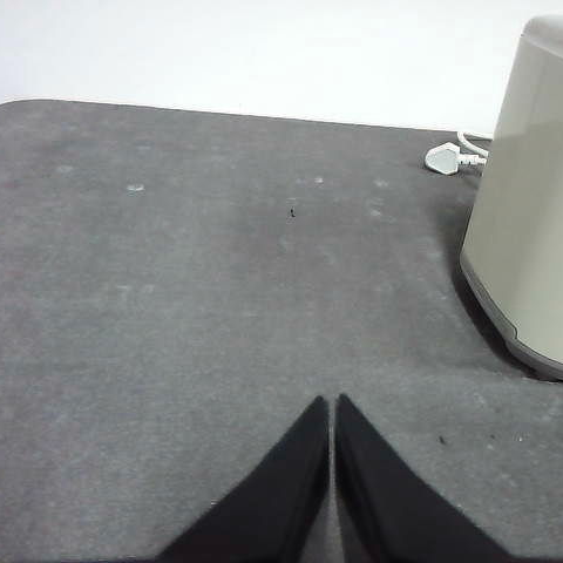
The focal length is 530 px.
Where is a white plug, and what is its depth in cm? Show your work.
Location: (445, 158)
Edge pixels: (449, 142), (458, 170)
Span in pixels = √((458 − 449)² + (170 − 142)²) = 29 px
Physical span ≈ 3.3 cm
Depth = focal length × physical span / span in pixels = 530 × 3.3 / 29 = 60.3 cm
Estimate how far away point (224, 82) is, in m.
0.69
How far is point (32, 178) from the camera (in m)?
0.49
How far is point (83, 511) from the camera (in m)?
0.23
